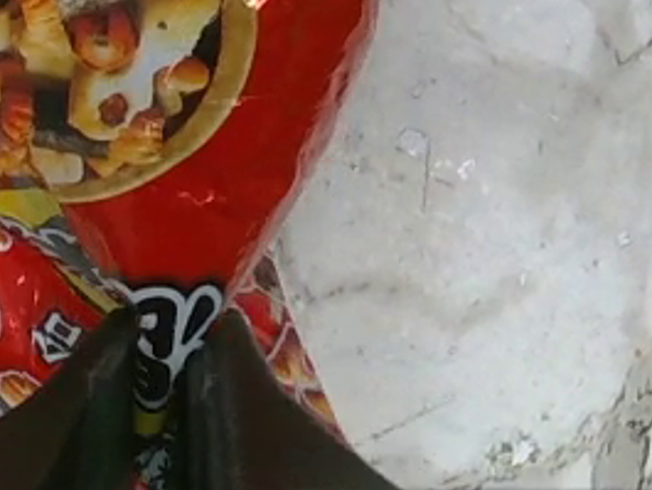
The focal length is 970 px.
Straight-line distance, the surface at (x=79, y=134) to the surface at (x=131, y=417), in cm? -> Somewhere around 4 centimetres.
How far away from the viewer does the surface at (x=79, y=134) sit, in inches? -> It's about 4 inches away.
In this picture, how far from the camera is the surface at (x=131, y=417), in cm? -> About 12 centimetres from the camera.
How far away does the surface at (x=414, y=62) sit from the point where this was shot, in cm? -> 24 centimetres.
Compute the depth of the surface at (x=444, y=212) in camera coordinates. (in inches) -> That's 9 inches.
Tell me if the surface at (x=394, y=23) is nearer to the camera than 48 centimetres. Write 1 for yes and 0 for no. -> 1
